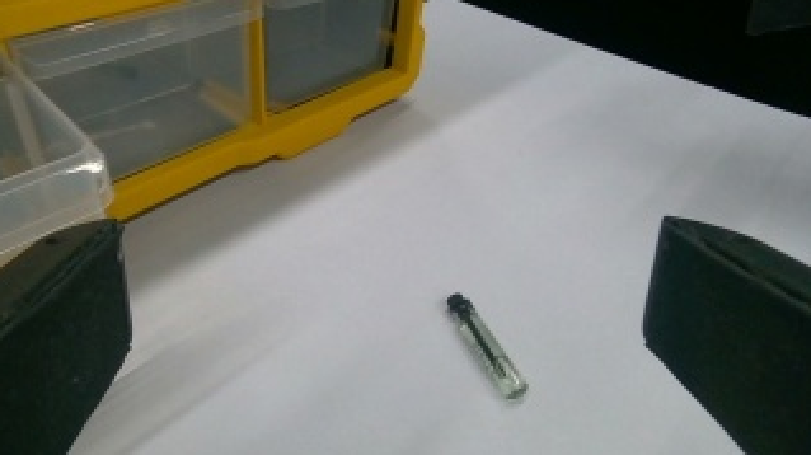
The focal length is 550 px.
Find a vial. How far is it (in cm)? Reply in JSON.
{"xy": [486, 346], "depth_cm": 23.2}
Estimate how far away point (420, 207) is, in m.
0.311
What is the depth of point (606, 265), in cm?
28.3
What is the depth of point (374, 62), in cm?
37.7
